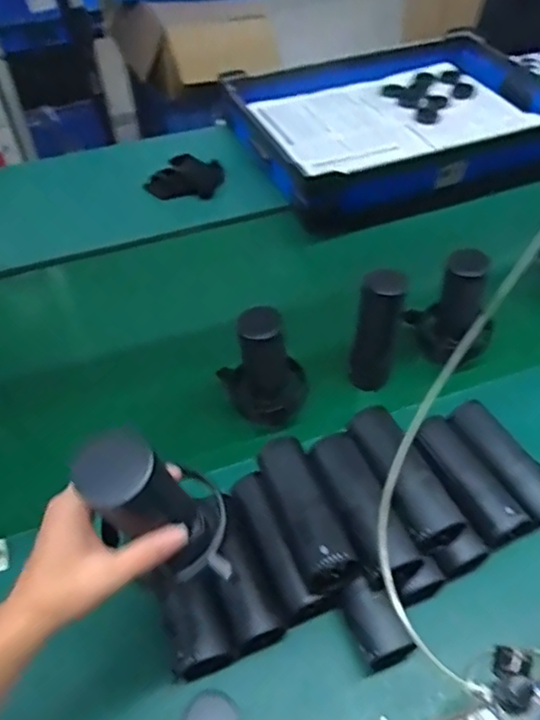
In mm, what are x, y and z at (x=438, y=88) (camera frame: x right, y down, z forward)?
(388, -608, 1416)

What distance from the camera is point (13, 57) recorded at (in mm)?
2158

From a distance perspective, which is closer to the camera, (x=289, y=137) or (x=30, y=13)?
(x=289, y=137)

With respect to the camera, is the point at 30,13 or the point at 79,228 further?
the point at 30,13

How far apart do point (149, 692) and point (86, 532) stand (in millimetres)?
252

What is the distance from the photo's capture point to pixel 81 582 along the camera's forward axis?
38.3 cm

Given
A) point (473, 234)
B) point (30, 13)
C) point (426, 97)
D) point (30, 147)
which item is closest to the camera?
point (473, 234)

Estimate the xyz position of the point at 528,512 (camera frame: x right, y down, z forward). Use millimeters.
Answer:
(279, 167, 614)

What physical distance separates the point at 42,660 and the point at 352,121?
1.15m

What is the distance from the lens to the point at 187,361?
93.0cm

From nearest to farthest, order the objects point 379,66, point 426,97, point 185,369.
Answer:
point 185,369
point 426,97
point 379,66

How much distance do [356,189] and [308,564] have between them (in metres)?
0.76

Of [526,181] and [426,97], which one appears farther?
[426,97]

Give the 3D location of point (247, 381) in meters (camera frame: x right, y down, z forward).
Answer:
(-0.029, 0.033, 0.757)

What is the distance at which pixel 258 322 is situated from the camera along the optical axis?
0.69 meters

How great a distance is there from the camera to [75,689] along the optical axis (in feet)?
1.71

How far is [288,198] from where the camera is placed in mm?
1115

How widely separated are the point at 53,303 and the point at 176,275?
0.762 ft

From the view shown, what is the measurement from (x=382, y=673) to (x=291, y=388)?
35.2cm

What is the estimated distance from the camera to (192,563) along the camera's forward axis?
0.44 metres

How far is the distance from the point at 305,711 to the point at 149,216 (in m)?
1.26

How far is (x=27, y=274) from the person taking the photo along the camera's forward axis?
1.04 meters

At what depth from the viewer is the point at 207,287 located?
3.851 feet
